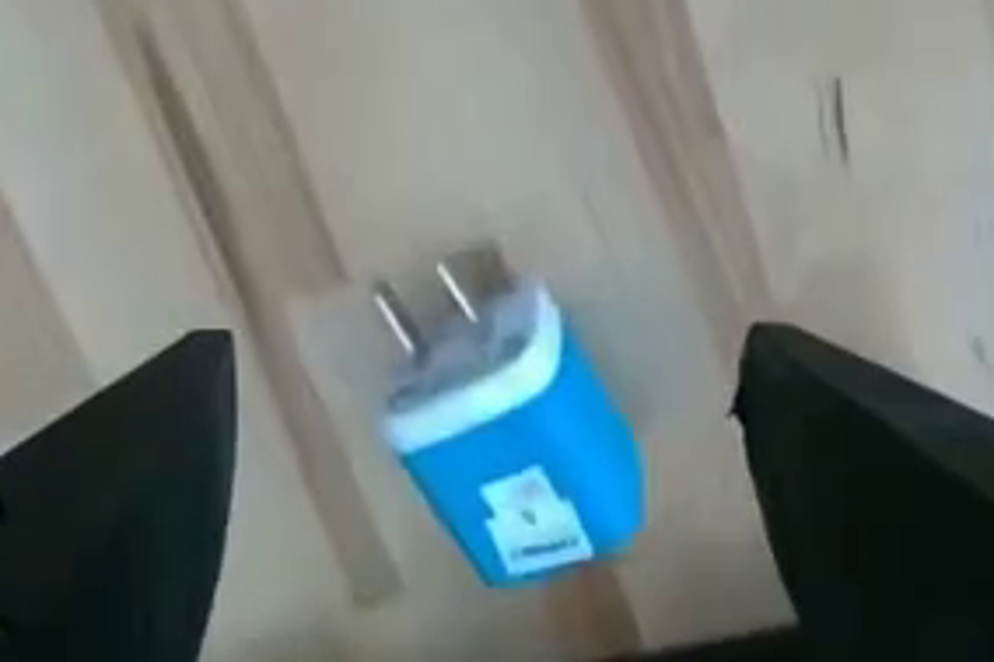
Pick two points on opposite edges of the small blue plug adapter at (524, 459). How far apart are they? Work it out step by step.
True span ≈ 5.9 cm
Opposite edges: (418, 276), (583, 561)
Apparent span = sqrt((583 - 418)^2 + (561 - 276)^2) = 329 px
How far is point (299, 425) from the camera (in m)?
0.230
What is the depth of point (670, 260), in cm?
20.7
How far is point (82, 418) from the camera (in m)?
0.085
